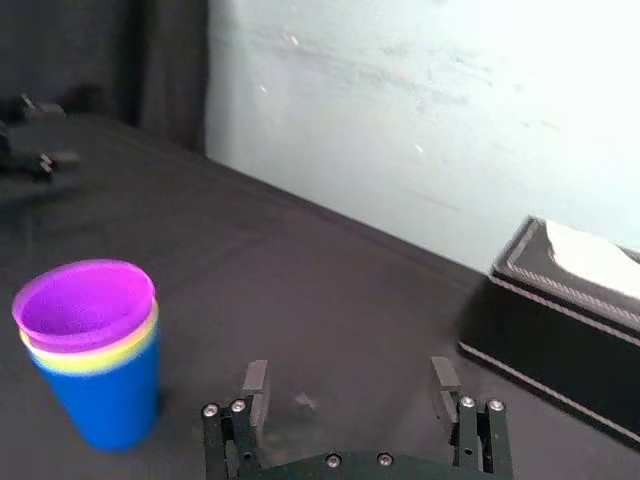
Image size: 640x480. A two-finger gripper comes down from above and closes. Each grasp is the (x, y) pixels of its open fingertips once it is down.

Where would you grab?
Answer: [[2, 365], [174, 313]]

